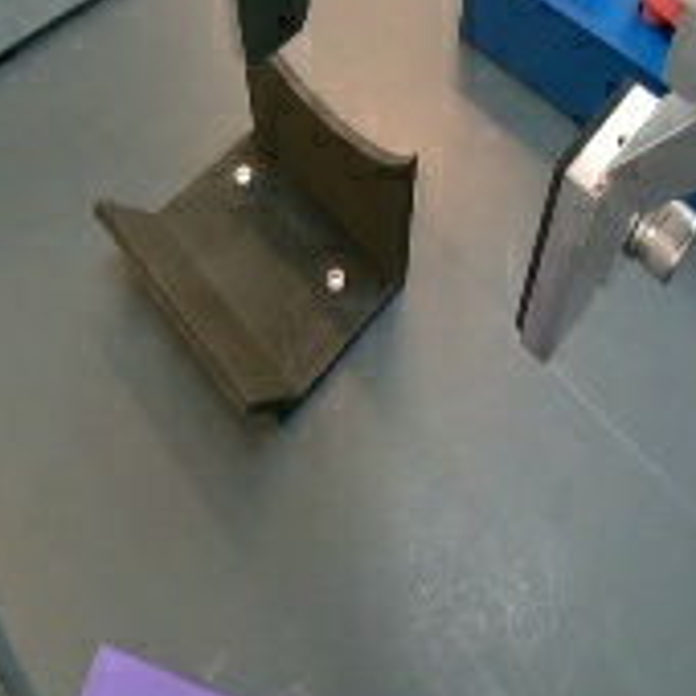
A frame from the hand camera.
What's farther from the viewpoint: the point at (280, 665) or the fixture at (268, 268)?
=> the fixture at (268, 268)
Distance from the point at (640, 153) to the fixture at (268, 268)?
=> around 25.7 cm
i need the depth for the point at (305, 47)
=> around 41.6 cm
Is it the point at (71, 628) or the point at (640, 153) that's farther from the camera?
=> the point at (71, 628)
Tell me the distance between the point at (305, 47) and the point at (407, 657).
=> around 29.1 cm
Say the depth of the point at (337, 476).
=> around 30.2 cm
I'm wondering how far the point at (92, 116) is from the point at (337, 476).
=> around 23.5 cm
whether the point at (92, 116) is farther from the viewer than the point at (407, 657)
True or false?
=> true
